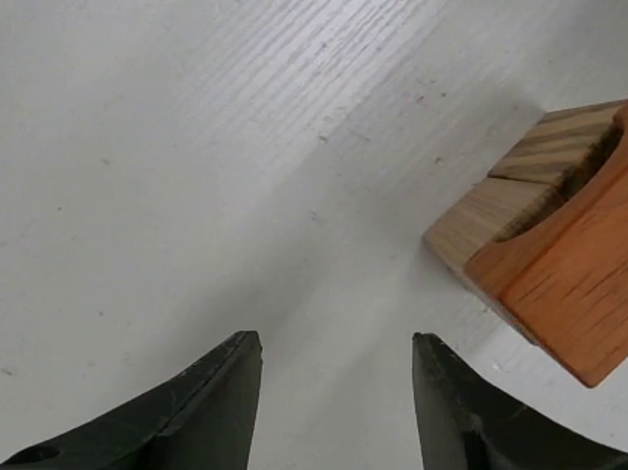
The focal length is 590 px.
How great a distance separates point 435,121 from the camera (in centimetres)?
19.4

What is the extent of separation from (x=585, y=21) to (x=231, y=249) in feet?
0.453

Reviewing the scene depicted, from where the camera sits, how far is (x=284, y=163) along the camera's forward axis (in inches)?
7.71

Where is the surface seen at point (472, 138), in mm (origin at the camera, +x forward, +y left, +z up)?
(195, -53, 32)

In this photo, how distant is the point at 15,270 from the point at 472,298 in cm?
15.5

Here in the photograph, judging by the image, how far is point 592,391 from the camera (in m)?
0.206

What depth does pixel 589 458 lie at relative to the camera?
6.6 centimetres

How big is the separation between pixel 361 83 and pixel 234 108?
4.2 cm

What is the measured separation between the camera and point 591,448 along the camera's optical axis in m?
0.071

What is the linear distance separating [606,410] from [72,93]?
8.49 inches

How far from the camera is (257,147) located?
0.195 meters

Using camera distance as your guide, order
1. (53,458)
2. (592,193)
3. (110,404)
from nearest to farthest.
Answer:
1. (53,458)
2. (592,193)
3. (110,404)

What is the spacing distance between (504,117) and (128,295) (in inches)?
5.49

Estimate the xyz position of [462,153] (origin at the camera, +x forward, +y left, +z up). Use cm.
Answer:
(19.5, -5.0, 2.7)

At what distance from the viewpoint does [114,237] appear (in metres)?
0.199

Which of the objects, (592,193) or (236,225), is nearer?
(592,193)

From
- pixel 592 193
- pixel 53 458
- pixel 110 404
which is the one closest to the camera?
pixel 53 458

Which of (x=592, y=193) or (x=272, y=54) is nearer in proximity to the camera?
(x=592, y=193)

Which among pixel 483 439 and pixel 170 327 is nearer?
pixel 483 439

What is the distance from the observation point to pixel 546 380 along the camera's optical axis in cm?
20.6

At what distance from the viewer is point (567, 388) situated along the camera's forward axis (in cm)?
20.6

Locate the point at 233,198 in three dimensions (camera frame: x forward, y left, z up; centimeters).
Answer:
(19.7, 2.6, 1.2)

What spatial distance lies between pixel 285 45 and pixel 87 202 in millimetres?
82
